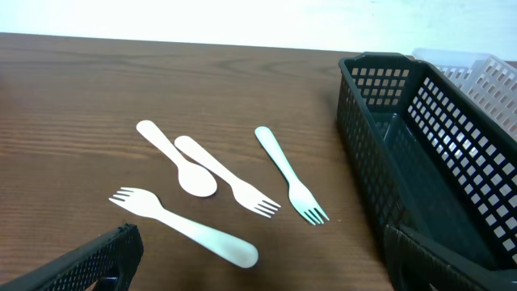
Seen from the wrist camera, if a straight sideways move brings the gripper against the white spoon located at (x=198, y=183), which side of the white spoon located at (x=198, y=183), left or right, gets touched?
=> right
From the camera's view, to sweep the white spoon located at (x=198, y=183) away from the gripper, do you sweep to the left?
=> yes
